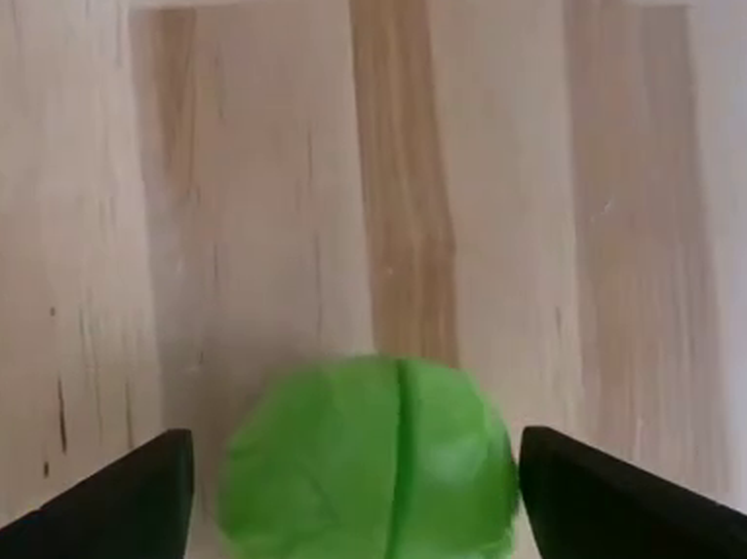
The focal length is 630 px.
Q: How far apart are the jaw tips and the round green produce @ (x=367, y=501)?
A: I'd put it at 17 mm.
